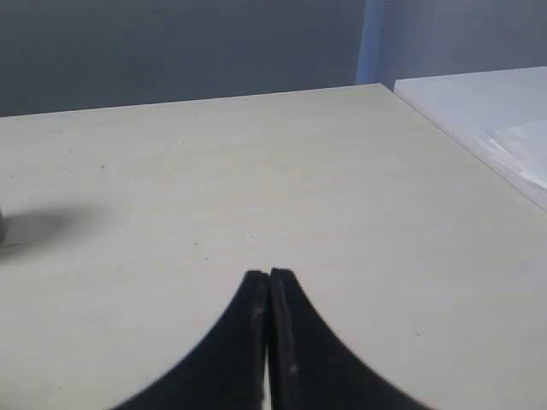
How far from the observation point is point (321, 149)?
52.3 centimetres

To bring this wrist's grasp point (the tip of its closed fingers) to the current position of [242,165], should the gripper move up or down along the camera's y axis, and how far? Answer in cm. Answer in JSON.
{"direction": "up", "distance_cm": 5.8}

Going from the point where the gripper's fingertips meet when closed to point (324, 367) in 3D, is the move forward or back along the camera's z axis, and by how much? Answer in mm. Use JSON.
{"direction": "back", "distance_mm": 49}

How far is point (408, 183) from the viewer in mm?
461

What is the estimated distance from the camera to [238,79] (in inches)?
33.18

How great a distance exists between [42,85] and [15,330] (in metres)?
0.538

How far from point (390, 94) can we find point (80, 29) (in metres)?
0.516

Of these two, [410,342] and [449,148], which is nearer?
[410,342]

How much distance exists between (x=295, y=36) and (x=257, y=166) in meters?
0.455

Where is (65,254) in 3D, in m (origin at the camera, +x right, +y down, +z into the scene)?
(-0.184, 0.060, 0.377)

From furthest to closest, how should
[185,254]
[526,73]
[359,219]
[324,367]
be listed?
1. [526,73]
2. [359,219]
3. [185,254]
4. [324,367]

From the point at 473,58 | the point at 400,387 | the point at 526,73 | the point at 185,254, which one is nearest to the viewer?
the point at 400,387

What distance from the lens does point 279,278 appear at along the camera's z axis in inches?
4.30

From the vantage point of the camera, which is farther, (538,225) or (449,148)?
(449,148)

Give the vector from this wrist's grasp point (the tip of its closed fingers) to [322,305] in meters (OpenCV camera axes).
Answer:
(0.040, 0.060, 0.208)

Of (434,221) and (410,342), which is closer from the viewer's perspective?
(410,342)

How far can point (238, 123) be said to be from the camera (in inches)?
23.13

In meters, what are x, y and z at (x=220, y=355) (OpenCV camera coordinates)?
(-0.009, 0.030, 0.074)

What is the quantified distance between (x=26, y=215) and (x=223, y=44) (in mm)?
504

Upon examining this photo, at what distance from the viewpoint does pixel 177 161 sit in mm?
506

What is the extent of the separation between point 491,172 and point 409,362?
0.275m

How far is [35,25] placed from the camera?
0.683m

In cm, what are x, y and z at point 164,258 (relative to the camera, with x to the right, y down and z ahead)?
(-9.5, 6.3, 37.3)

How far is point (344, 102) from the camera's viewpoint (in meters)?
0.643

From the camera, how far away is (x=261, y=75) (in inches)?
33.77

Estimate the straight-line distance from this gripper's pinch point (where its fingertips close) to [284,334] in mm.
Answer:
38

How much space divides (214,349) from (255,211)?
1.145 feet
